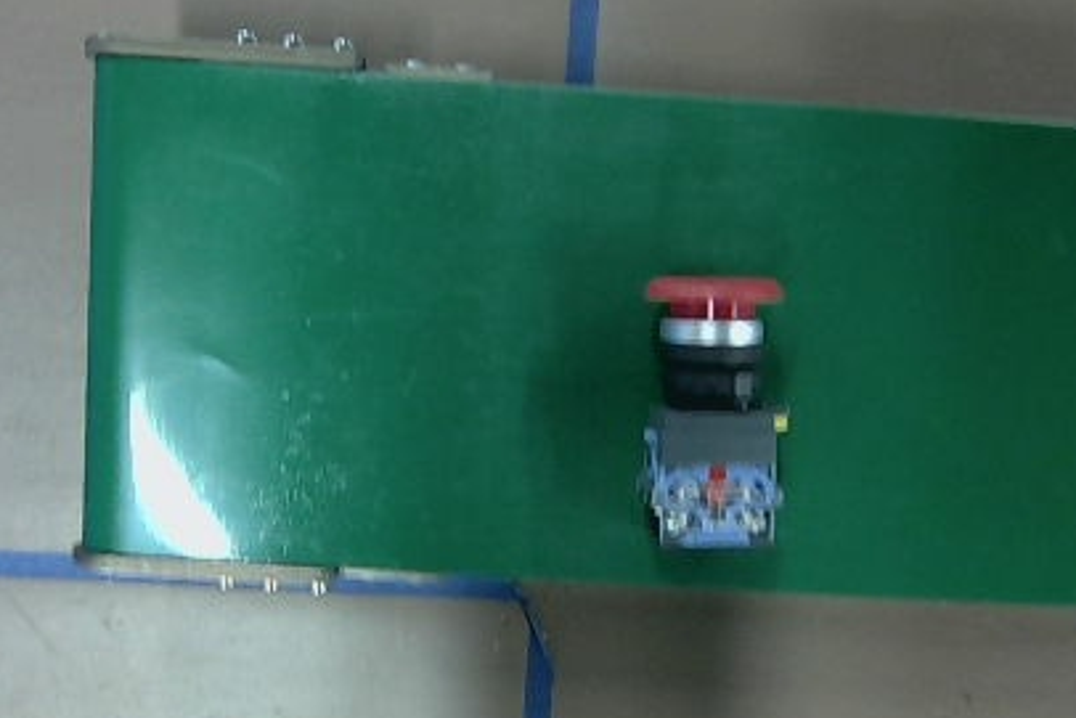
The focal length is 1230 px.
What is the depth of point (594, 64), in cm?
43.0
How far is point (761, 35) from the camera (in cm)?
43.1
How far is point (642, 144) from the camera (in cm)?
36.7
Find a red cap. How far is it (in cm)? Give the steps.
Pixel: (695, 298)
Endpoints: (647, 298), (783, 298)
Size in pixels = 783 - 647 = 136 px
Actual size ≈ 4.1 cm
Depth = focal length * actual size / size in pixels = 1230 * 4.1 / 136 = 37.1 cm
